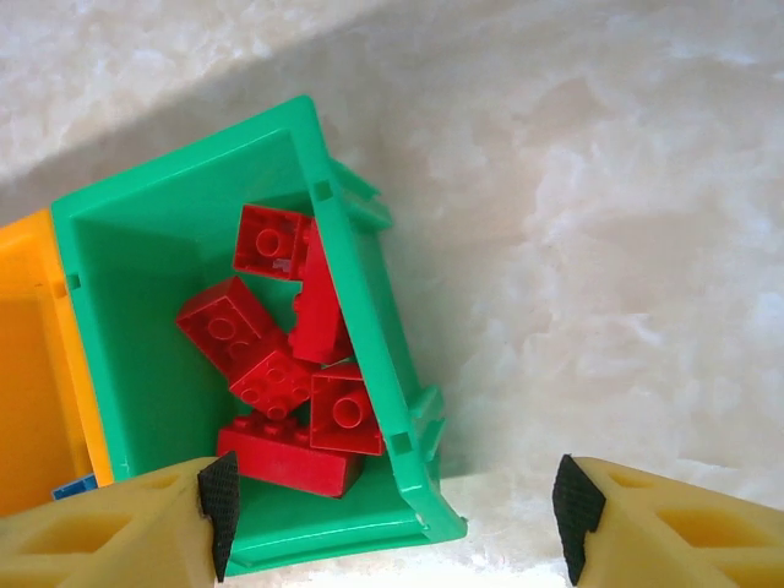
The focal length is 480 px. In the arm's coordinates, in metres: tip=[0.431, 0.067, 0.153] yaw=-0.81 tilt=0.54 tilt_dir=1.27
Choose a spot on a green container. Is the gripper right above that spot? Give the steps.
Green container: pixel (148, 235)
Spot straight below the gripper: (476, 378)
Gap right in the picture ≈ -0.148 m
Gap up in the picture ≈ 0.068 m
Picture right, in the arm's axes = (cos(yaw), sin(yaw)) = (cos(-0.81), sin(-0.81)) = (0.689, -0.724)
Picture up, in the arm's axes = (-sin(yaw), cos(yaw)) = (0.724, 0.689)
Move = gap right * picture right + gap up * picture up = -0.148 * (0.689, -0.724) + 0.068 * (0.724, 0.689) = (-0.053, 0.154) m
New position = tip + move = (0.431, 0.067) + (-0.053, 0.154) = (0.378, 0.221) m
Distance to move = sqrt((-0.053)^2 + 0.154^2) = 0.163 m
Lined up (within 0.02 m)? 0.163 >= 0.02, so no
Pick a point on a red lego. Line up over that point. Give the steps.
Red lego: pixel (276, 453)
Spot straight below the gripper: (476, 378)
Gap right in the picture ≈ -0.086 m
Gap up in the picture ≈ -0.032 m
Picture right, in the arm's axes = (cos(yaw), sin(yaw)) = (cos(-0.81), sin(-0.81)) = (0.689, -0.724)
Picture up, in the arm's axes = (-sin(yaw), cos(yaw)) = (0.724, 0.689)
Move = gap right * picture right + gap up * picture up = -0.086 * (0.689, -0.724) + (-0.032) * (0.724, 0.689) = (-0.082, 0.040) m
New position = tip + move = (0.431, 0.067) + (-0.082, 0.040) = (0.349, 0.107) m
Distance to move = sqrt((-0.082)^2 + 0.040^2) = 0.091 m
Lined up already (within 0.02 m)? 0.091 >= 0.02, so no
